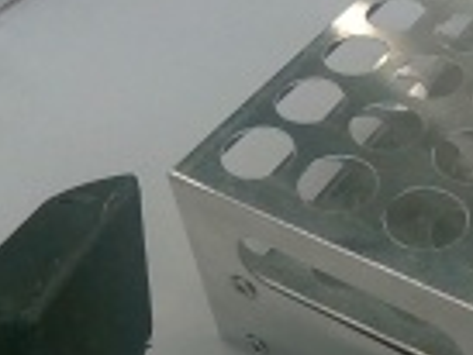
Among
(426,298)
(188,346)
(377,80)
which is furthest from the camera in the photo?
(188,346)

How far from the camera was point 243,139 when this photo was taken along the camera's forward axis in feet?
0.663

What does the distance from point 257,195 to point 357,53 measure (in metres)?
0.066

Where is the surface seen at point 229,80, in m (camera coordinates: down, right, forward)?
(-0.042, -0.002, 0.338)

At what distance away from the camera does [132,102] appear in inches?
13.31

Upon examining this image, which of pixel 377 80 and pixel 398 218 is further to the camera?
pixel 377 80

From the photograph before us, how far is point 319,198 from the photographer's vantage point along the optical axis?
0.586 feet

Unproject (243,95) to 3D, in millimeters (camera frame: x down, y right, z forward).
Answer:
(-35, 4, 329)

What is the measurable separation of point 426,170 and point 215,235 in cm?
5.8

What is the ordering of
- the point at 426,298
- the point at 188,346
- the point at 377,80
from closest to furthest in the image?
the point at 426,298, the point at 377,80, the point at 188,346

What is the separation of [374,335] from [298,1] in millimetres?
230

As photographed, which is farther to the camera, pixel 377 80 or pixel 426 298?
pixel 377 80

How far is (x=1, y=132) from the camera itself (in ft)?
1.102

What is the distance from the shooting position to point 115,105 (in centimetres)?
33.7

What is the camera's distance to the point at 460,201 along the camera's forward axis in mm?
169

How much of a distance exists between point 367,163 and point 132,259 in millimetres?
97

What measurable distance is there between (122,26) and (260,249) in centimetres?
21.7

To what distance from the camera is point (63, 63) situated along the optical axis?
36.6 cm

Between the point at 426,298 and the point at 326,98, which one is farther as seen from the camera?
the point at 326,98

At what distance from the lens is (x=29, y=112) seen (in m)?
0.343

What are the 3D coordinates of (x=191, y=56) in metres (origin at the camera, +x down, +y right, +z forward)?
(-0.055, -0.019, 0.356)

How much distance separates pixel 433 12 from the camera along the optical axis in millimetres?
223
